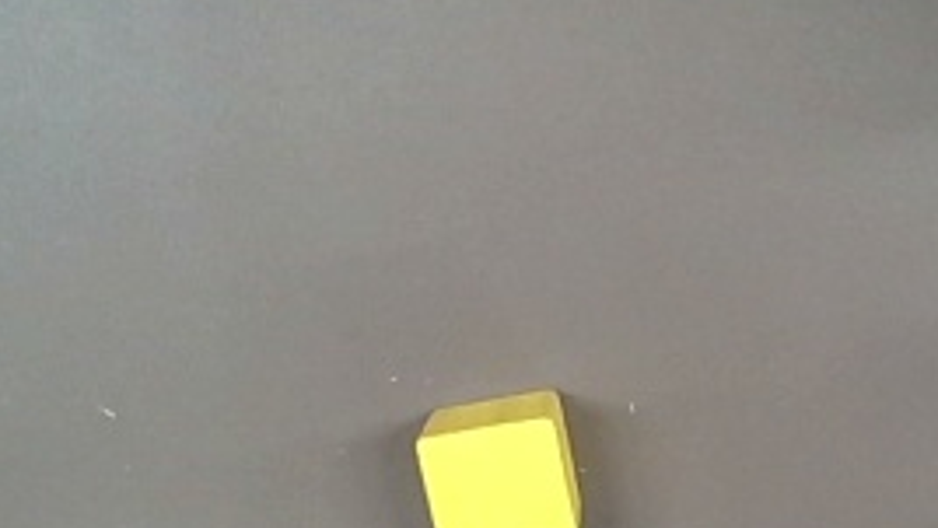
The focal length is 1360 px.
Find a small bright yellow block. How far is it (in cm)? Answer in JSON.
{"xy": [498, 459], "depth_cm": 47.3}
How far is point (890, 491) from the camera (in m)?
0.529
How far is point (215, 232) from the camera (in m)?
0.503
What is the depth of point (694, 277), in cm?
50.9
